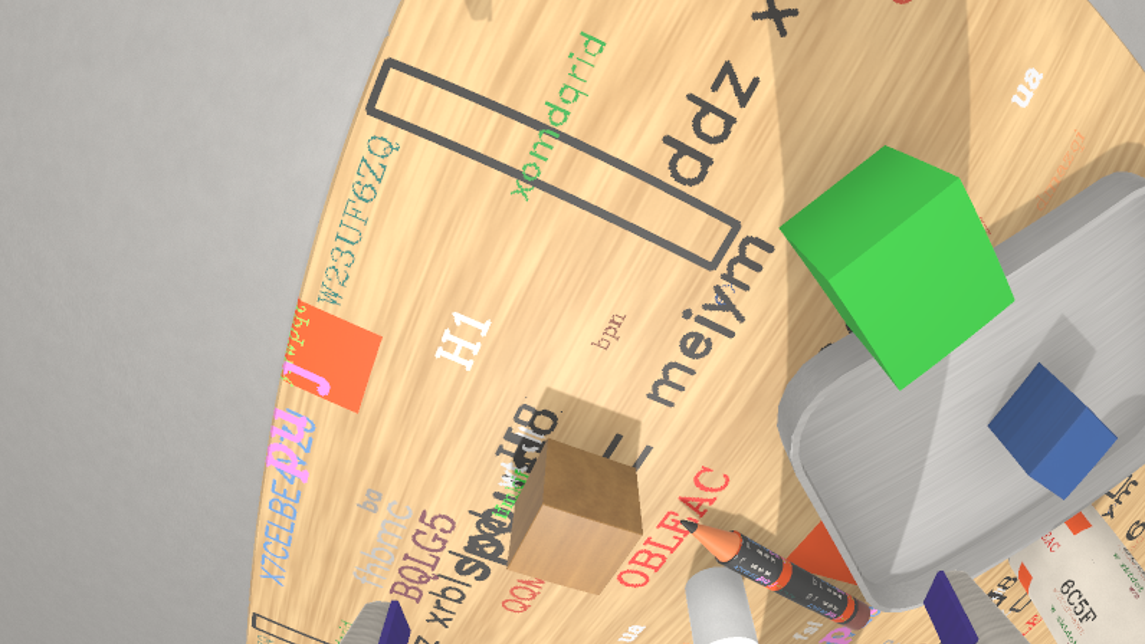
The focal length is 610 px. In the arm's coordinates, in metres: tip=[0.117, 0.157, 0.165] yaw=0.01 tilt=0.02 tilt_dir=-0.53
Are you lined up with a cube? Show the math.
Cube: at (902, 260)
Spot straight below the gripper: (628, 284)
Error right in the picture ~ 0.078 m
Error up in the picture ~ 0.026 m
Picture right, in the arm's axes = (cos(yaw), sin(yaw)) = (cos(0.01), sin(0.01)) = (1.000, 0.010)
Picture up, in the arm's axes = (-sin(yaw), cos(yaw)) = (-0.010, 1.000)
Move = error right * picture right + error up * picture up = 0.078 * (1.000, 0.010) + 0.026 * (-0.010, 1.000) = (0.078, 0.027) m
Target = tip + move = (0.117, 0.157) + (0.078, 0.027) = (0.195, 0.184) m
Distance to move = sqrt(0.078**2 + 0.027**2) = 0.083 m
Lined up (within 0.02 m)? 0.083 >= 0.02, so no
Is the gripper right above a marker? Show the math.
Marker: at (780, 575)
Spot straight below the gripper: (628, 284)
Error right in the picture ~ 0.072 m
Error up in the picture ~ -0.149 m
Picture right, in the arm's axes = (cos(yaw), sin(yaw)) = (cos(0.01), sin(0.01)) = (1.000, 0.010)
Picture up, in the arm's axes = (-sin(yaw), cos(yaw)) = (-0.010, 1.000)
Move = error right * picture right + error up * picture up = 0.072 * (1.000, 0.010) + (-0.149) * (-0.010, 1.000) = (0.073, -0.148) m
Target = tip + move = (0.117, 0.157) + (0.073, -0.148) = (0.190, 0.009) m
Distance to move = sqrt(0.073**2 + (-0.148)**2) = 0.165 m
Lined up (within 0.02 m)? 0.165 >= 0.02, so no
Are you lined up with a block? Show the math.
Block: at (574, 519)
Spot straight below the gripper: (628, 284)
Error right in the picture ~ -0.024 m
Error up in the picture ~ -0.076 m
Picture right, in the arm's axes = (cos(yaw), sin(yaw)) = (cos(0.01), sin(0.01)) = (1.000, 0.010)
Picture up, in the arm's axes = (-sin(yaw), cos(yaw)) = (-0.010, 1.000)
Move = error right * picture right + error up * picture up = -0.024 * (1.000, 0.010) + (-0.076) * (-0.010, 1.000) = (-0.023, -0.076) m
Target = tip + move = (0.117, 0.157) + (-0.023, -0.076) = (0.094, 0.081) m
Distance to move = sqrt((-0.023)**2 + (-0.076)**2) = 0.079 m
Lined up (within 0.02 m)? 0.079 >= 0.02, so no
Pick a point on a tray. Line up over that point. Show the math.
Tray: at (934, 436)
Spot straight below the gripper: (628, 284)
Error right in the picture ~ 0.143 m
Error up in the picture ~ -0.078 m
Picture right, in the arm's axes = (cos(yaw), sin(yaw)) = (cos(0.01), sin(0.01)) = (1.000, 0.010)
Picture up, in the arm's axes = (-sin(yaw), cos(yaw)) = (-0.010, 1.000)
Move = error right * picture right + error up * picture up = 0.143 * (1.000, 0.010) + (-0.078) * (-0.010, 1.000) = (0.144, -0.077) m
Target = tip + move = (0.117, 0.157) + (0.144, -0.077) = (0.261, 0.080) m
Distance to move = sqrt(0.144**2 + (-0.077)**2) = 0.163 m
Already lined up (within 0.02 m)? 0.163 >= 0.02, so no
